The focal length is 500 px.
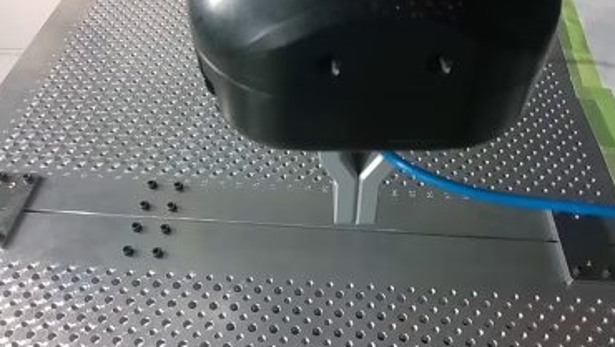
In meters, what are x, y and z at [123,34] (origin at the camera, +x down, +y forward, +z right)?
(-0.212, 0.786, -0.279)

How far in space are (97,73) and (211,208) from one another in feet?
0.998

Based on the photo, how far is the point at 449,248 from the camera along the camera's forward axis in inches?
20.61

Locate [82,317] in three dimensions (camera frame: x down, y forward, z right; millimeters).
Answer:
(136, 475, -212)

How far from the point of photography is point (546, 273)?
19.79 inches

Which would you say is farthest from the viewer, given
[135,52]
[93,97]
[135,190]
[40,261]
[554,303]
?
[135,52]

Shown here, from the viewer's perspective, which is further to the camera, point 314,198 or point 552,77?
point 552,77

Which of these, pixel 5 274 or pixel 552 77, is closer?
pixel 5 274

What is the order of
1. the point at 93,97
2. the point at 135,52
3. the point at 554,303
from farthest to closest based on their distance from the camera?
the point at 135,52, the point at 93,97, the point at 554,303

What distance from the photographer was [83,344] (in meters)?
0.454

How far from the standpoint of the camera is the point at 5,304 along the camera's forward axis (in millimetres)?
481

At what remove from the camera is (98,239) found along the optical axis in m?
0.530

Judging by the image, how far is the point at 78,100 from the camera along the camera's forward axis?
2.238ft

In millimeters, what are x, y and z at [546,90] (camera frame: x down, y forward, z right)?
(-114, 695, 327)

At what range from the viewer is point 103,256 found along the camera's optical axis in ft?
1.693

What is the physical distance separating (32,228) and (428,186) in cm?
43.4

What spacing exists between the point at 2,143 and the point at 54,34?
0.237 m

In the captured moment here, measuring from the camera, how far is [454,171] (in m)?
0.596

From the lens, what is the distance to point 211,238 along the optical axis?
1.745 ft

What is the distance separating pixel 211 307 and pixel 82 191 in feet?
0.713

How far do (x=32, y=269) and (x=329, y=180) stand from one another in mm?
323

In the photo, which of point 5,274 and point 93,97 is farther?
point 93,97

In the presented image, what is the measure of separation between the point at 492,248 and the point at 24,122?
58.6 centimetres
